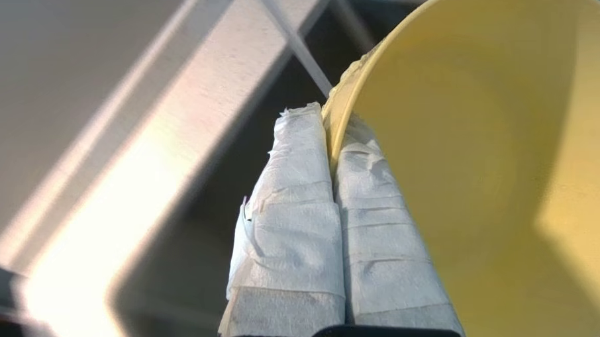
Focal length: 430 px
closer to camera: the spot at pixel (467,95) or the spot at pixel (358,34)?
spot at pixel (467,95)
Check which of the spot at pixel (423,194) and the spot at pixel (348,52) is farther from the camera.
spot at pixel (348,52)
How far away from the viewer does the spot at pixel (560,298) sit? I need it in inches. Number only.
7
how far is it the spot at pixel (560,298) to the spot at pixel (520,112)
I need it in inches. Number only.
3
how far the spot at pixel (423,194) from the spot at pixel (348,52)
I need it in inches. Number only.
13
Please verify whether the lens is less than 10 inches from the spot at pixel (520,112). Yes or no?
yes
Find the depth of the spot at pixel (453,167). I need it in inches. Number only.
7
